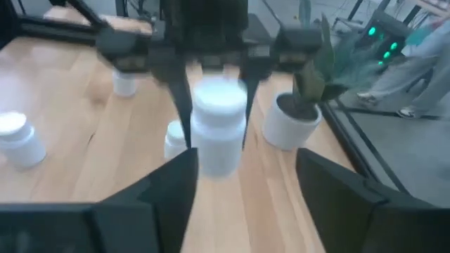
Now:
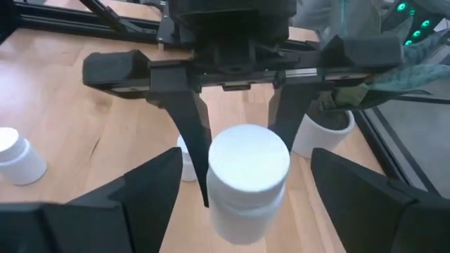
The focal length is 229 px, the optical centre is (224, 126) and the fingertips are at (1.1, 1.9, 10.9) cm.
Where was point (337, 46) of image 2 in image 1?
[281, 34]
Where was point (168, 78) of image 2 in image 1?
[161, 54]
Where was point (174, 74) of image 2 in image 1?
[166, 51]
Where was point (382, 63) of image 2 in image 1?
[310, 45]
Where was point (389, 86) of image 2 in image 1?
[342, 80]
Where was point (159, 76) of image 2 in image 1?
[154, 52]
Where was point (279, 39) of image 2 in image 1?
[242, 27]
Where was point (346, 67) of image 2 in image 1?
[290, 51]
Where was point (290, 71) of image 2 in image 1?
[251, 52]
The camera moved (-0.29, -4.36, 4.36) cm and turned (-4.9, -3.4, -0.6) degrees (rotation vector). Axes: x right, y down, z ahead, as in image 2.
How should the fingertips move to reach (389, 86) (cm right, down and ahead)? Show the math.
Match in image 1: (342, 80)
Lens distortion: small
With the camera's turn undone = (342, 80) rotated by (4.9, 3.4, 0.6) degrees = (363, 59)
Parallax in y = 59 - 86 = -27 px
Pixels from centre = 59 - 126 = -67 px
Depth = (focal length * move down - pixels from centre * move ahead) / parallax = (229 * (-4.36) - (-67) * 4.36) / (-27) = (-998.44 - (-292.12)) / (-27) = -706.32 / (-27) = 26.2 cm
Right of the camera ≈ 19.2 cm
Down from the camera ≈ -4.6 cm
From the fingertips = (right, down, depth) - fingertips = (19.2, -4.6, 26.2) - (1.1, 1.9, 10.9) = (18.1, -6.5, 15.3) cm
Would closing now pinch that exact spot? no
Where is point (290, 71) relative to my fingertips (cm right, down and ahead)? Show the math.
Match in image 1: (251, 52)
Lens distortion: small
With the camera's turn undone = (251, 52) rotated by (4.9, 3.4, 0.6) degrees = (267, 29)
Parallax in y = 29 - 71 = -42 px
Pixels from centre = 29 - 126 = -97 px
Depth = (focal length * move down - pixels from centre * move ahead) / parallax = (229 * (-4.36) - (-97) * 4.36) / (-42) = (-998.44 - (-422.92)) / (-42) = -575.52 / (-42) = 13.7 cm
Right of the camera = (x - centre x) * depth / focal length = (290 - 224) * 13.7 / 229 = 3.9 cm
Down from the camera = (y - centre y) * depth / focal length = (71 - 126) * 13.7 / 229 = -3.3 cm
From the fingertips = (right, down, depth) - fingertips = (3.9, -3.3, 13.7) - (1.1, 1.9, 10.9) = (2.8, -5.2, 2.8) cm
Would closing now pinch that exact spot? no
